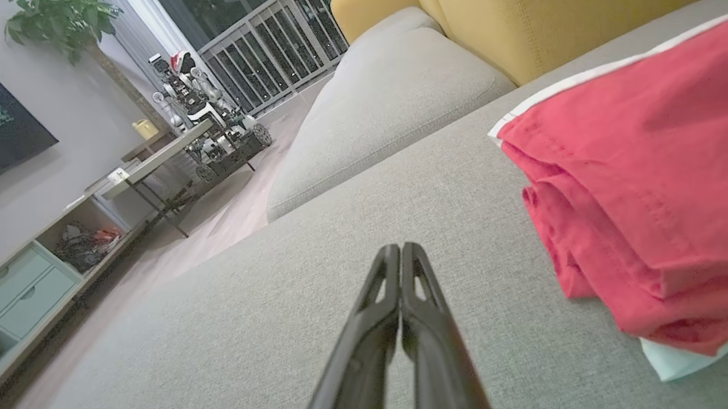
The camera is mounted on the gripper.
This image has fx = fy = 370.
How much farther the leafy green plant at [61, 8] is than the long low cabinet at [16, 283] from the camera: 1.10 m.
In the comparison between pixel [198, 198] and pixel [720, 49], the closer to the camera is pixel [720, 49].
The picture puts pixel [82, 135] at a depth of 3.03 m.
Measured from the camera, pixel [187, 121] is 3.11 m away.
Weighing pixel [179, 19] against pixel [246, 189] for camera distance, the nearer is pixel [246, 189].
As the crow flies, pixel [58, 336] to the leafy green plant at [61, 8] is 2.54 m.
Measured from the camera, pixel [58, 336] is 2.18 m away.
